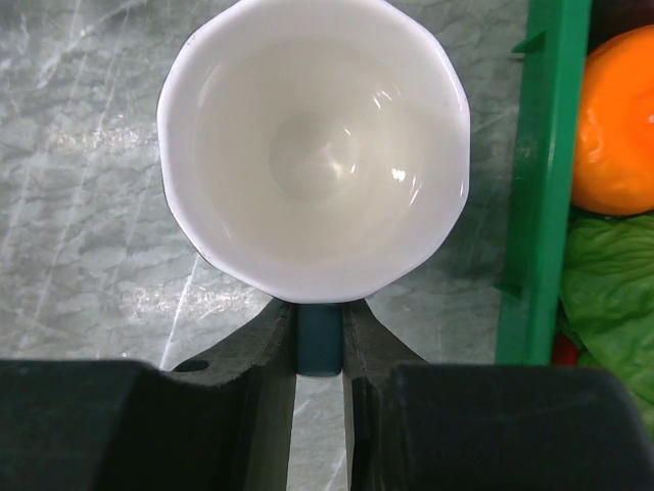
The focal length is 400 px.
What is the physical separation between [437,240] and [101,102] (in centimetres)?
20.5

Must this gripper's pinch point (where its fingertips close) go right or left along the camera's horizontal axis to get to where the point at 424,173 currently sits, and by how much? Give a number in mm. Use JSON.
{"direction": "right", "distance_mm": 30}

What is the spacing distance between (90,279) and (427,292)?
7.78 inches

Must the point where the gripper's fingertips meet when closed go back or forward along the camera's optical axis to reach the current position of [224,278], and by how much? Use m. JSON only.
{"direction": "forward", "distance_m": 0.085}

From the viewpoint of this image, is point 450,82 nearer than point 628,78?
Yes

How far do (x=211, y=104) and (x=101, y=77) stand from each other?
15.4cm

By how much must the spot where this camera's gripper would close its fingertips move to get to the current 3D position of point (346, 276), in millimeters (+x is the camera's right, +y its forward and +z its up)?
(9, -39, 9)

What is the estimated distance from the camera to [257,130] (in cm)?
11.4

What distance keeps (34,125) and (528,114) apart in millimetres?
266

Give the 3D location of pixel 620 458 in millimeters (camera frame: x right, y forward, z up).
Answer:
(21, 30, -16)

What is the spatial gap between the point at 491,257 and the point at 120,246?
0.21 meters

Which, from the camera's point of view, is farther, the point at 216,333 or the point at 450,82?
the point at 216,333

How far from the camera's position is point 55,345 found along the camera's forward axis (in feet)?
0.79

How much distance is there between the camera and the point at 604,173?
17.3cm

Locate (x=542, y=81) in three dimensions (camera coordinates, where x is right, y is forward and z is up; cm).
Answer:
(9.7, 18.7, 7.6)

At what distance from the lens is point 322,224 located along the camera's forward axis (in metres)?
0.12

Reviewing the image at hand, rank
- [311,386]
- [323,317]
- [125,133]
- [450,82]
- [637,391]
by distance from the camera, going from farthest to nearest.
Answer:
[311,386] → [125,133] → [637,391] → [323,317] → [450,82]

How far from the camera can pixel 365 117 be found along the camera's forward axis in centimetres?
11.6

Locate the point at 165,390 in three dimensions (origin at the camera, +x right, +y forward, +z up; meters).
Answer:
(-0.018, 0.041, -0.015)

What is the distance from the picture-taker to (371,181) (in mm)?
118

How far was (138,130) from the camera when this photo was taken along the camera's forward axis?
0.721ft

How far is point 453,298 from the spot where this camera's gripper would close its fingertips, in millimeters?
116

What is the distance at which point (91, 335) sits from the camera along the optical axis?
239 millimetres

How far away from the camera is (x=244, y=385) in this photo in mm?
62

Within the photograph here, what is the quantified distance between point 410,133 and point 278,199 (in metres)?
0.04

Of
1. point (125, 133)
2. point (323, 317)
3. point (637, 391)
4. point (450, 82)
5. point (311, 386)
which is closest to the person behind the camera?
point (450, 82)

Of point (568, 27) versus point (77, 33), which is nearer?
point (568, 27)
